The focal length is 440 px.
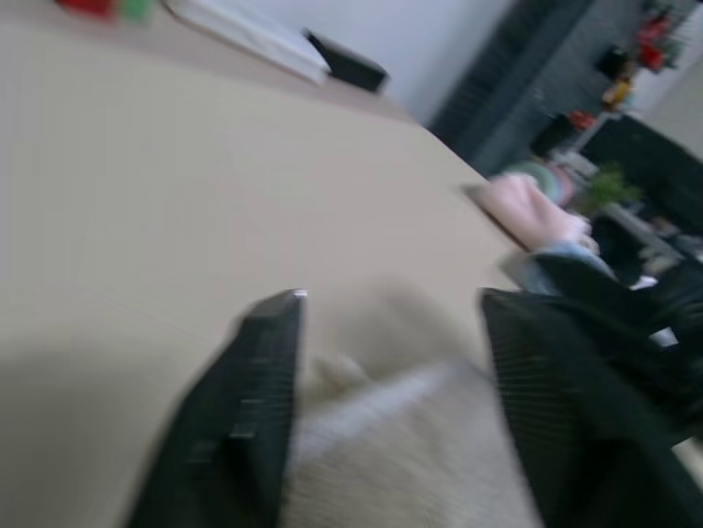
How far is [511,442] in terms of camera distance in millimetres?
81

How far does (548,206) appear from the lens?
54.2cm

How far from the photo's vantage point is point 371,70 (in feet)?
2.292

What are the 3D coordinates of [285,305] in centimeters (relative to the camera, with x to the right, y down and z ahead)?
(-1.4, 0.8, 9.3)

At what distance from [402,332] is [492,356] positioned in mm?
143

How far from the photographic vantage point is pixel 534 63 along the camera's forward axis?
97.8cm

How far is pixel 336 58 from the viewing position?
25.16 inches

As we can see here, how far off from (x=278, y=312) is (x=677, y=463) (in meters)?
0.069

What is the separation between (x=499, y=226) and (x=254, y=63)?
352 millimetres

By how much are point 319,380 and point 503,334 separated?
9.5 cm

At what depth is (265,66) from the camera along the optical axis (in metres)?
0.506

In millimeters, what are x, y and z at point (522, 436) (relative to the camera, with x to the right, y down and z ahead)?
(31, 31, 79)

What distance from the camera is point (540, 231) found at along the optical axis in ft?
1.692

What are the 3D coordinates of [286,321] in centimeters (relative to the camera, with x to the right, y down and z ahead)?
(-1.3, 1.1, 8.6)

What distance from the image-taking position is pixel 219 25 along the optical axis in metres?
0.472

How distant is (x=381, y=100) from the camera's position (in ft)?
2.409
